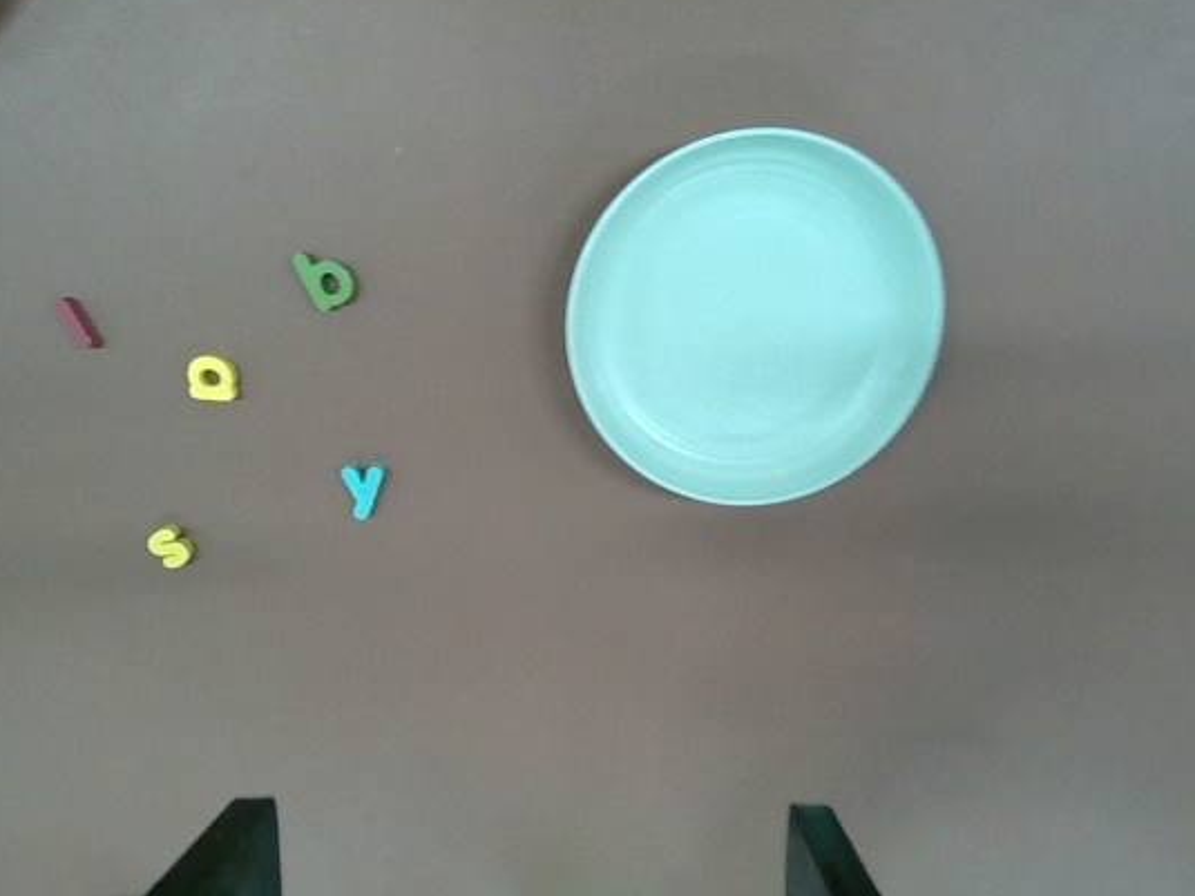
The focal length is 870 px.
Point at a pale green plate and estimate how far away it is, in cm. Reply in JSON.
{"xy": [756, 313], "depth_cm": 47.6}
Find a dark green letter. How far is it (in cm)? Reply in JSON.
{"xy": [324, 280], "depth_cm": 46.8}
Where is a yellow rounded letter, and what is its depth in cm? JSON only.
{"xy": [215, 378], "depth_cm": 48.8}
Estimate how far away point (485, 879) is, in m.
0.629
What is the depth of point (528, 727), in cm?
58.0
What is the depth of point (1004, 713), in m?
0.581
